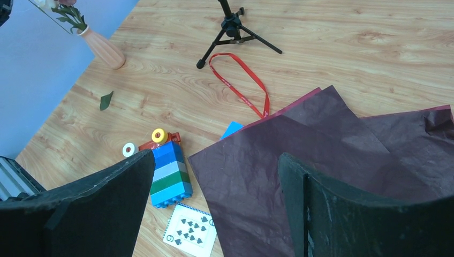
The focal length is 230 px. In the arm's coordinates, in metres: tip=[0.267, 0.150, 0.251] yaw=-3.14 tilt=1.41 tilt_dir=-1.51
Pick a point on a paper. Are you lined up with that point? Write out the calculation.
Paper: at (321, 139)
Spot straight below the gripper: (273, 213)
Gap right in the image: about 0.086 m
Gap up in the image: about 0.105 m
Image right, in the arm's axes = (cos(yaw), sin(yaw)) = (cos(-3.14), sin(-3.14)) = (-1.000, -0.002)
Image up, in the arm's axes = (-sin(yaw), cos(yaw)) = (0.002, -1.000)
Move = gap right * image right + gap up * image up = 0.086 * (-1.000, -0.002) + 0.105 * (0.002, -1.000) = (-0.086, -0.105) m
New position = tip + move = (0.267, 0.150) + (-0.086, -0.105) = (0.181, 0.045) m
Length of the move = sqrt((-0.086)^2 + (-0.105)^2) = 0.136 m
Lined up (within 0.02 m)? 0.136 >= 0.02, so no
